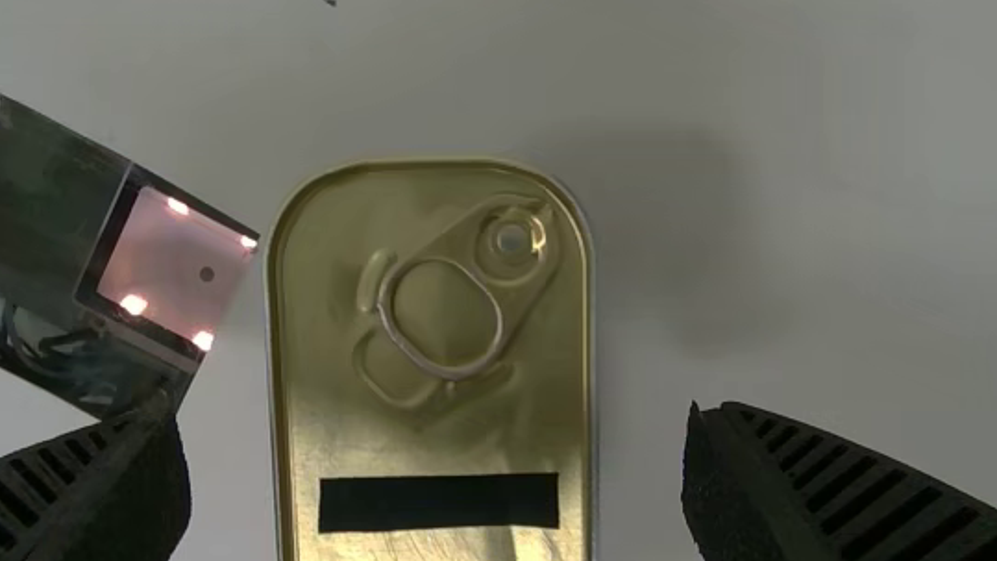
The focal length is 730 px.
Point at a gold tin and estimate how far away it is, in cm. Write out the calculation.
Position in the image: (431, 289)
Edge pixels: (275, 447), (593, 443)
Apparent size = √((593 - 275)² + (447 - 443)²) = 318 px
True size ≈ 5.6 cm
Distance = focal length × true size / apparent size = 730 × 5.6 / 318 = 12.9 cm
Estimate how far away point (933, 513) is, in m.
0.08
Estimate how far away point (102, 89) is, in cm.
16.8
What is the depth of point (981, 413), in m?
0.17
